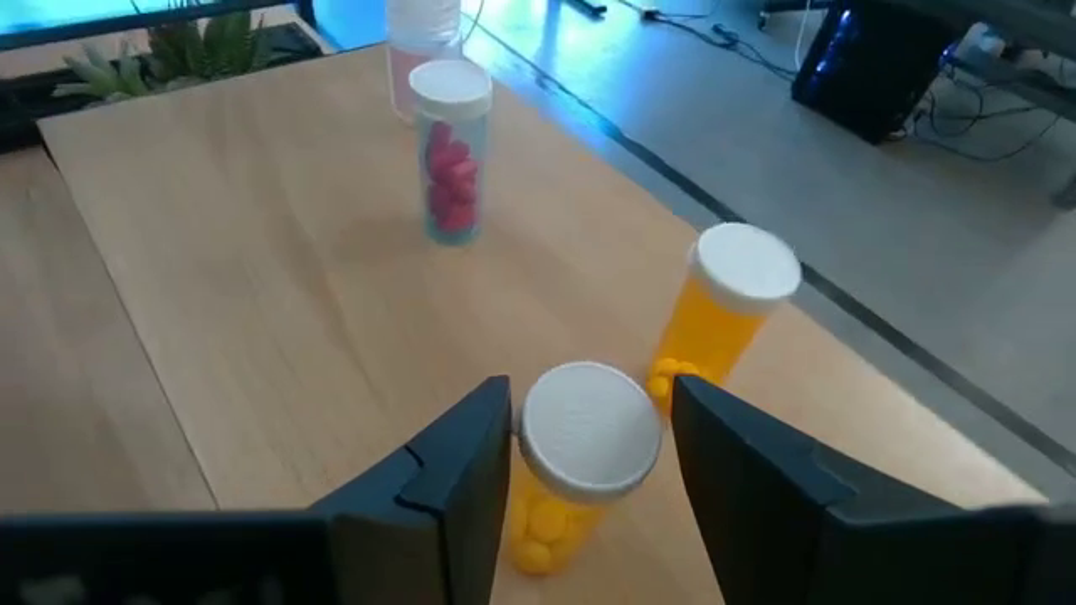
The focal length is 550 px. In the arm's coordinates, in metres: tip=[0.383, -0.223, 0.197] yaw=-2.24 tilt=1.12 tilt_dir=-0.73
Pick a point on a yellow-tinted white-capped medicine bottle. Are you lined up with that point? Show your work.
Yellow-tinted white-capped medicine bottle: at (579, 462)
Where the gripper would land if lowered vertically: (601, 396)
Offset right in the image ≈ -0.007 m
Offset up in the image ≈ -0.017 m
Image right, in the arm's axes = (cos(yaw), sin(yaw)) = (cos(-2.24), sin(-2.24)) = (-0.620, -0.784)
Image up, in the arm's axes = (-sin(yaw), cos(yaw)) = (0.784, -0.620)
Move = offset right × image right + offset up × image up = -0.007 × (-0.620, -0.784) + (-0.017) × (0.784, -0.620) = (-0.009, 0.016) m
New position = tip + move = (0.383, -0.223) + (-0.009, 0.016) = (0.374, -0.207) m
Length of the move = √((-0.009)² + 0.016²) = 0.018 m
Lined up (within 0.02 m)? 0.018 < 0.02, so yes
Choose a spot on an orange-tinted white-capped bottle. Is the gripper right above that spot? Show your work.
Orange-tinted white-capped bottle: at (723, 320)
Where the gripper would land if lowered vertically: (601, 396)
Offset right in the image ≈ 0.033 m
Offset up in the image ≈ 0.029 m
Image right, in the arm's axes = (cos(yaw), sin(yaw)) = (cos(-2.24), sin(-2.24)) = (-0.620, -0.784)
Image up, in the arm's axes = (-sin(yaw), cos(yaw)) = (0.784, -0.620)
Move = offset right × image right + offset up × image up = 0.033 × (-0.620, -0.784) + 0.029 × (0.784, -0.620) = (0.002, -0.044) m
New position = tip + move = (0.383, -0.223) + (0.002, -0.044) = (0.385, -0.267) m
Length of the move = √(0.002² + (-0.044)²) = 0.044 m
Lined up (within 0.02 m)? 0.044 ≥ 0.02, so no
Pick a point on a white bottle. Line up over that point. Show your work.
White bottle: at (421, 26)
Where the gripper would land if lowered vertically: (601, 396)
Offset right in the image ≈ -0.064 m
Offset up in the image ≈ 0.178 m
Image right, in the arm's axes = (cos(yaw), sin(yaw)) = (cos(-2.24), sin(-2.24)) = (-0.620, -0.784)
Image up, in the arm's axes = (-sin(yaw), cos(yaw)) = (0.784, -0.620)
Move = offset right × image right + offset up × image up = -0.064 × (-0.620, -0.784) + 0.178 × (0.784, -0.620) = (0.179, -0.060) m
New position = tip + move = (0.383, -0.223) + (0.179, -0.060) = (0.562, -0.283) m
Length of the move = √(0.179² + (-0.060)²) = 0.189 m
Lined up before moving (within 0.02 m)? 0.189 ≥ 0.02, so no
